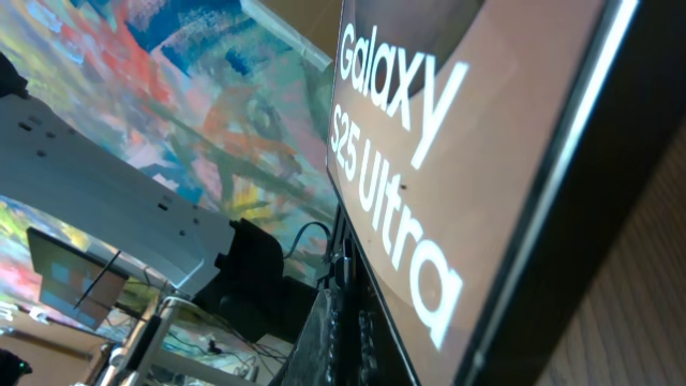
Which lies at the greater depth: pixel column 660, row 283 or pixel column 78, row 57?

Pixel column 78, row 57.

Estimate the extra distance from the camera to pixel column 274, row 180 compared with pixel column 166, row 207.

77.1 centimetres.

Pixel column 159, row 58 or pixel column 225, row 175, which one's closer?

Pixel column 159, row 58.

